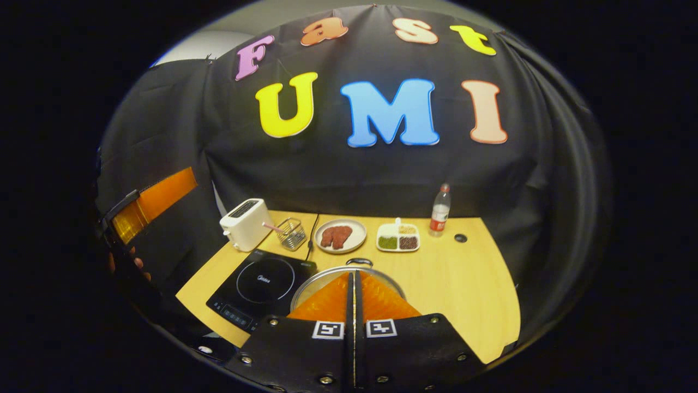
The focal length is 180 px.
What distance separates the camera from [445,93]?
447 millimetres

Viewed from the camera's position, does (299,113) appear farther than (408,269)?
Yes

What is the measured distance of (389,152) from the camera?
628mm

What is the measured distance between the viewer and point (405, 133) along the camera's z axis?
0.574 m

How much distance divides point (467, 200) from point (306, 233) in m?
0.710

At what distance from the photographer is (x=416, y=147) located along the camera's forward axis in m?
0.590

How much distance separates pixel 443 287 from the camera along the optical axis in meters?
0.387

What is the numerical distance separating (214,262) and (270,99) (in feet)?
2.750

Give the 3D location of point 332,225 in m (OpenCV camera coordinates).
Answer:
(-0.073, 0.118, 0.727)

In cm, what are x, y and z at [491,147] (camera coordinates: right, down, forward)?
(54.8, -23.6, 47.7)

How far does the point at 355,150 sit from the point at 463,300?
0.688 metres

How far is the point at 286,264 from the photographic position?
0.482 meters

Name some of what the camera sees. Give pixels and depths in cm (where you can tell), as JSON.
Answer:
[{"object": "small wire basket", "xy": [290, 231]}, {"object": "white toaster", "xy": [245, 222], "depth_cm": 58.9}, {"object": "divided dish", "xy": [398, 238], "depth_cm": 61.2}, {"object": "bottle", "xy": [439, 210], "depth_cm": 55.4}, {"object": "induction cooktop", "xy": [256, 286], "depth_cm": 39.5}, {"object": "wooden table", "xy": [464, 283], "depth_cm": 37.8}]

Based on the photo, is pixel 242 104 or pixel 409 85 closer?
pixel 409 85

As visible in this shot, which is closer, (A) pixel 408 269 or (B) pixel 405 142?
(A) pixel 408 269

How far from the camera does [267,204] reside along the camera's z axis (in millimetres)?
874

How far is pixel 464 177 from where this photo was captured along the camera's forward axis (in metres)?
0.583

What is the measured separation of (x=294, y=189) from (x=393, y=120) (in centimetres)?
55.2
